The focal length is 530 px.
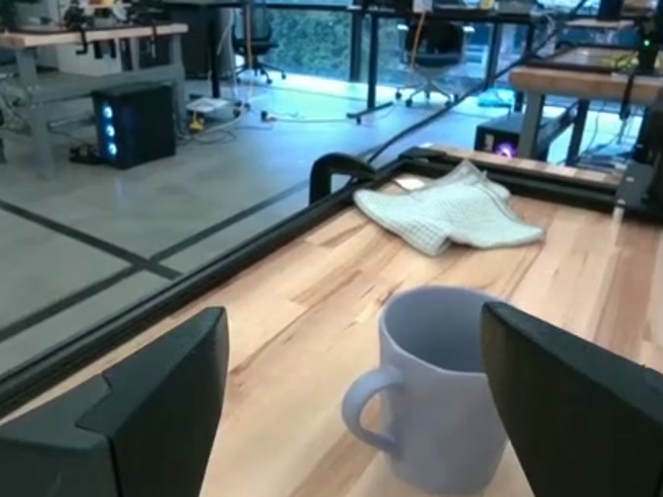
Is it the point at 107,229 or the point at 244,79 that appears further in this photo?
the point at 244,79

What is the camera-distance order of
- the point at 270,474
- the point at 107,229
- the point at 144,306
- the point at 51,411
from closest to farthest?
1. the point at 51,411
2. the point at 270,474
3. the point at 144,306
4. the point at 107,229

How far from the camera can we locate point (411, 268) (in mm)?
570

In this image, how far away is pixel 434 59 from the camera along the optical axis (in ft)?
14.19

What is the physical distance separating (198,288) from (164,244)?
197.5cm

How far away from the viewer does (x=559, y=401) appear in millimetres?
81

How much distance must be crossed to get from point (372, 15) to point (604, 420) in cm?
401.4

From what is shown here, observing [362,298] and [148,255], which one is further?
[148,255]

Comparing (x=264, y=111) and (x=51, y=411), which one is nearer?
(x=51, y=411)

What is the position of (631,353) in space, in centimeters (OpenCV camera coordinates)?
(24.7, 8.7, 45.2)

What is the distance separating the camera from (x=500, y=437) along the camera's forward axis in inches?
11.84

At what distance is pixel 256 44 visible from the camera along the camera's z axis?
523.6 centimetres

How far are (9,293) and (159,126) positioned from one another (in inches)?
64.97

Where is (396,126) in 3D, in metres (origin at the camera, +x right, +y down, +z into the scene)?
(0.517, -0.979, 4.264)

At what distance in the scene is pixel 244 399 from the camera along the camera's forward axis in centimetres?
38.5

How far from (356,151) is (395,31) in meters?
1.66

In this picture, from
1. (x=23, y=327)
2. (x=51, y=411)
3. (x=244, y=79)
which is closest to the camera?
(x=51, y=411)

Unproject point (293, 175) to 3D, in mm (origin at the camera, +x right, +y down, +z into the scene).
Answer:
(-234, -444, 3214)

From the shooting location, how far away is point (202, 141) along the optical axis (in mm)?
3800

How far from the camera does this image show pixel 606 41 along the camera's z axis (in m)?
2.38

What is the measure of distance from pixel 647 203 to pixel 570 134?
243.3 centimetres

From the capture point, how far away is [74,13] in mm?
3067

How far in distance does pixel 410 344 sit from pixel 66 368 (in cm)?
26.0
